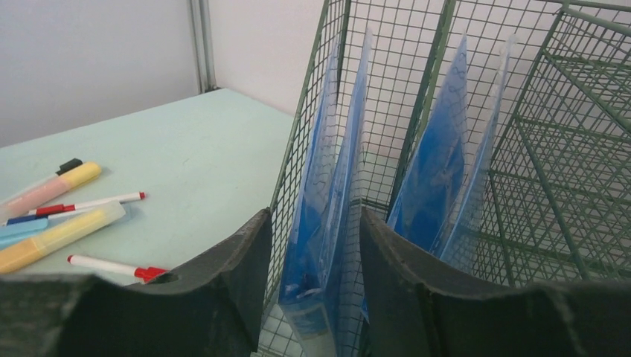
The gripper should back off from the highlighter at pixel <36, 247>; which way should it move sideways? -> Right.
Based on this photo, does the end effector appear right of the red-capped marker at pixel <82, 260>? Yes or no? -> Yes.
